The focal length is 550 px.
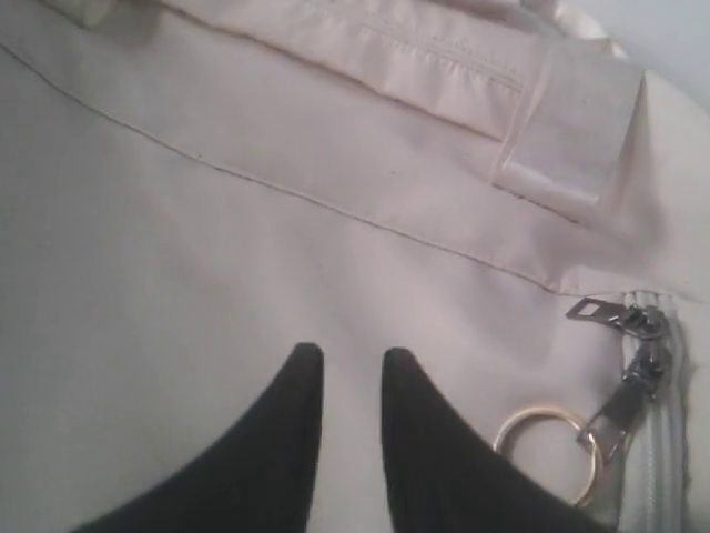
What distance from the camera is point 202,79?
10.63 inches

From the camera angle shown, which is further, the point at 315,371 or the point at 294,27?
the point at 294,27

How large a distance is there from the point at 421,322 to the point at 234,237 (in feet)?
0.299

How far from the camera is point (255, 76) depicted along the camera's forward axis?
10.68 inches

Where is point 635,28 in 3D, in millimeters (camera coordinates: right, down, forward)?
(172, -131, 338)

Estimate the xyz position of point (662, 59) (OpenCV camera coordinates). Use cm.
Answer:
(18.5, -10.9, 33.0)

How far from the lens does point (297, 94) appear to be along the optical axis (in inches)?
10.59

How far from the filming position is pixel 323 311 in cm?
23.8

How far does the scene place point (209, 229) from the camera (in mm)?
246

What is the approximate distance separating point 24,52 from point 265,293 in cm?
16.4

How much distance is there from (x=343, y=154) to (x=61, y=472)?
0.176 metres

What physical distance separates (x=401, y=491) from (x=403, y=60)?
21.4 centimetres

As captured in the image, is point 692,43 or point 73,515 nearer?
point 73,515

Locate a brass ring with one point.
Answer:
(546, 450)

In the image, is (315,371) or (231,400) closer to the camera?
(315,371)

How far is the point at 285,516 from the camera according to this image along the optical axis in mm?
64

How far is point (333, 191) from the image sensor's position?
0.255 meters

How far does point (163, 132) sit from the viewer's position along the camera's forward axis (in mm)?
259
